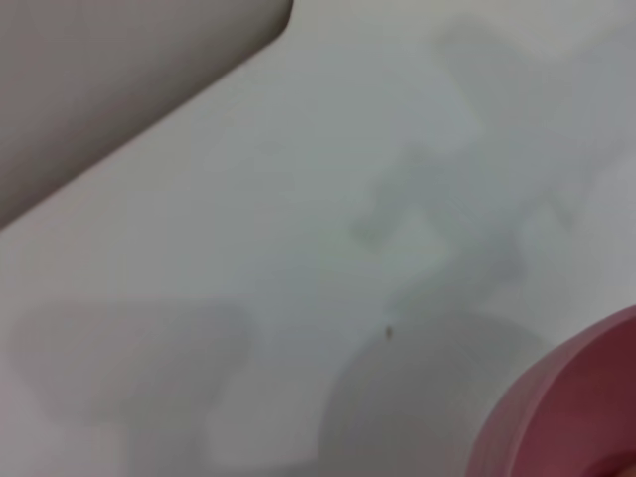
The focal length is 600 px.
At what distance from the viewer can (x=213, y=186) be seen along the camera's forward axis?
326mm

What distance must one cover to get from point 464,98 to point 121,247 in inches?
8.73

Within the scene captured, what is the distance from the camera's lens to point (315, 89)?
0.366 meters

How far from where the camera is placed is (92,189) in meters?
0.318

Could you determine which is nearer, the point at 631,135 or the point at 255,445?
the point at 255,445

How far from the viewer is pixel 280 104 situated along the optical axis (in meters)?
0.358

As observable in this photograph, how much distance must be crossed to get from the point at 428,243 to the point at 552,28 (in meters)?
0.200

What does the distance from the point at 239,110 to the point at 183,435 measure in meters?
0.183

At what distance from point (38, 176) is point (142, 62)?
8.6cm

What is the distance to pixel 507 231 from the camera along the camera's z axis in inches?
13.34

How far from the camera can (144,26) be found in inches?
12.68

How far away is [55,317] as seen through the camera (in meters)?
0.284

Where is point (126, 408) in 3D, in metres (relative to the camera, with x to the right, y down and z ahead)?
(-0.081, 0.074, 0.268)

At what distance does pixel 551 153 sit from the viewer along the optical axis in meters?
0.366

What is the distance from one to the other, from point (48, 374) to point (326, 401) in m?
0.125

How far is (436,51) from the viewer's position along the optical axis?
39.1 cm

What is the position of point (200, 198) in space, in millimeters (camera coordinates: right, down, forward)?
(-59, -23, 322)

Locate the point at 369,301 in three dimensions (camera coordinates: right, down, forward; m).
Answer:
(0.029, 0.031, 0.306)

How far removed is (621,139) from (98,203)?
0.312m

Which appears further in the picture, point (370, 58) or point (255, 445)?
point (370, 58)
